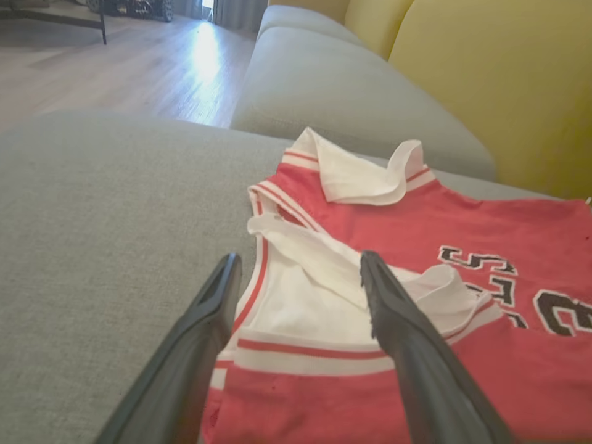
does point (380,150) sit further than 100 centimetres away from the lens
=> no
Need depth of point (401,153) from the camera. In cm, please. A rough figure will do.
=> About 28 centimetres.
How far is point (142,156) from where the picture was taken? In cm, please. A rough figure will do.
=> 28 centimetres.
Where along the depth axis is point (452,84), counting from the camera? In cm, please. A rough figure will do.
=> About 91 centimetres from the camera.
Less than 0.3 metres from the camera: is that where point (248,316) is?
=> yes
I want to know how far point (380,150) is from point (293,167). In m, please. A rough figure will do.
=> Best guess: 0.34 metres.
